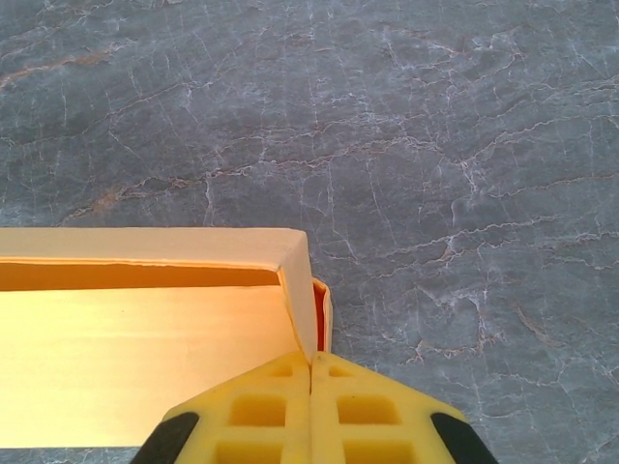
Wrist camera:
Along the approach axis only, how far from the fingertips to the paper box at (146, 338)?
1.0 cm
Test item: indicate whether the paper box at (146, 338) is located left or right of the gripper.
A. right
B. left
B
